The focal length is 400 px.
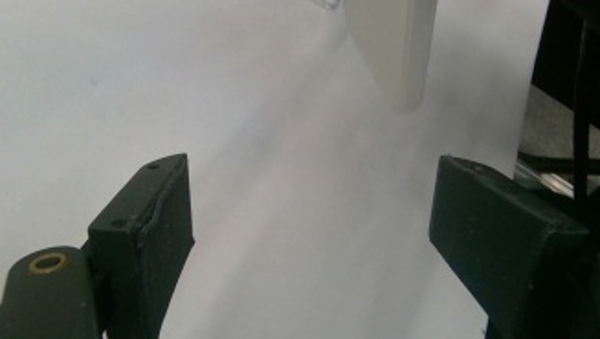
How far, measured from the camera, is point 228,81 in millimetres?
243

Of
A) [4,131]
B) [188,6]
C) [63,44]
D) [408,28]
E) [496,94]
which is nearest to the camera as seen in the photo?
[408,28]

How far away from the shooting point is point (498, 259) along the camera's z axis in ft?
0.27

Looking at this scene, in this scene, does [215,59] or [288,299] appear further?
[215,59]

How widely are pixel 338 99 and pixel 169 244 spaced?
201mm

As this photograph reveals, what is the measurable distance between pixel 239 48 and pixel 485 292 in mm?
218

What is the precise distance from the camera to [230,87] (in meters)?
0.24

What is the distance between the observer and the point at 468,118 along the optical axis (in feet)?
1.00

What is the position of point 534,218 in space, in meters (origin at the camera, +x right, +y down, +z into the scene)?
(0.043, 0.009, 0.076)

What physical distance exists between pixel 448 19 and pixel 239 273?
0.30 m

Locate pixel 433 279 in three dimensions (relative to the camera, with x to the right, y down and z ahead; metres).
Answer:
(0.073, 0.061, 0.223)

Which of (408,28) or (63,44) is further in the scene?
(63,44)

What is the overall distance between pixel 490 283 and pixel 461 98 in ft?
0.84

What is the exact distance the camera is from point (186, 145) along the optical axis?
0.691ft

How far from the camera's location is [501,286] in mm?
82

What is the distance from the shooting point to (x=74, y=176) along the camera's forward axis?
7.13 inches

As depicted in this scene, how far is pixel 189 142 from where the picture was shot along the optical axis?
21.2 cm

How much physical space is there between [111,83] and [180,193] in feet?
0.50

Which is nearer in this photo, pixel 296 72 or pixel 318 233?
pixel 318 233

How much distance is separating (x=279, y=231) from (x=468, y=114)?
185 millimetres

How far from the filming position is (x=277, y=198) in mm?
214

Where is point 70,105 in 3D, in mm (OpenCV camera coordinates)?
(-119, -33, 199)

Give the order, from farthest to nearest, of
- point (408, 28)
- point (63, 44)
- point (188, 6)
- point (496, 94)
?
point (496, 94), point (188, 6), point (63, 44), point (408, 28)
